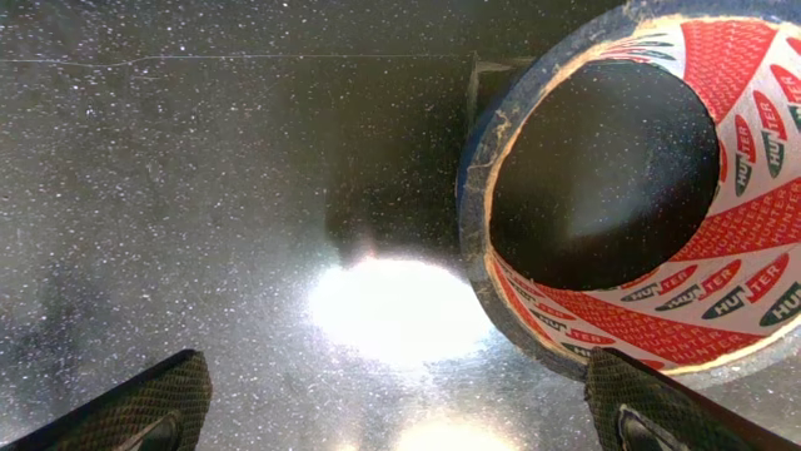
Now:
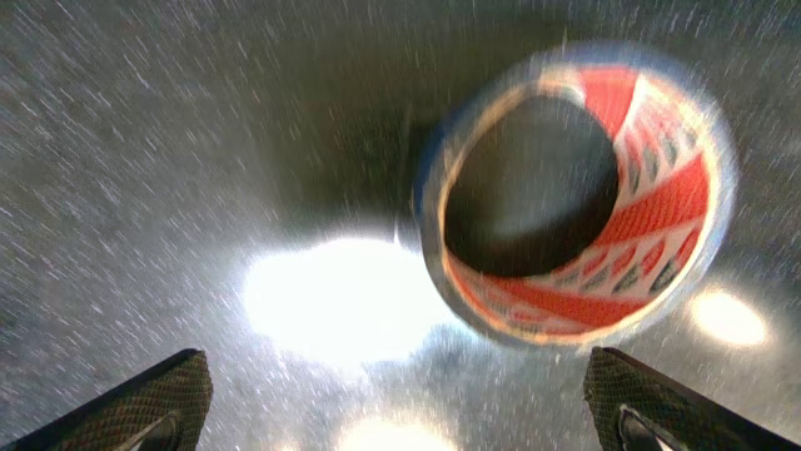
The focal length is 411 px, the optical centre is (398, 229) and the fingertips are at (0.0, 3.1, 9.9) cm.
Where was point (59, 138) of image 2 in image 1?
[105, 116]
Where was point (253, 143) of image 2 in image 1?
[298, 108]
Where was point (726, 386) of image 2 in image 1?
out of view
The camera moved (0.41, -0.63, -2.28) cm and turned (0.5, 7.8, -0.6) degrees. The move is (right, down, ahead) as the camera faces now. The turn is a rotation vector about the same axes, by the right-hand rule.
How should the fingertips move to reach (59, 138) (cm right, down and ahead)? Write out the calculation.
In image 1: (105, 116)
Lens distortion: small
Without the rotation = (105, 116) rotated by (-0.5, -7.8, 0.6) degrees = (13, 103)
Shift in x = 13 - 59 = -46 px
Pixels from centre = 13 - 398 = -385 px
Depth = (focal length * move right - pixels from centre * move ahead) / shift = (411 * 0.41 - (-385) * (-2.28)) / (-46) = (168.51 - 877.8) / (-46) = -709.29 / (-46) = 15.4 cm
Right of the camera = (x - centre x) * depth / focal length = (59 - 398) * 15.4 / 411 = -12.7 cm
Down from the camera = (y - centre y) * depth / focal length = (138 - 229) * 15.4 / 411 = -3.4 cm
From the fingertips = (right, down, depth) - fingertips = (-12.7, -3.4, 15.4) - (0.0, 3.1, 9.9) = (-12.7, -6.5, 5.5) cm
Would closing now pinch that exact spot? no
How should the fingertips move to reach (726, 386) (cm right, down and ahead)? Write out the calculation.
In image 1: out of view, so can't triangulate
Depth ≈ 18.1 cm
Right of the camera ≈ 14.6 cm
Down from the camera ≈ 7.0 cm
From the fingertips = (right, down, depth) - fingertips = (14.6, 7.0, 18.1) - (0.0, 3.1, 9.9) = (14.6, 3.9, 8.2) cm
Would closing now pinch that exact spot? no
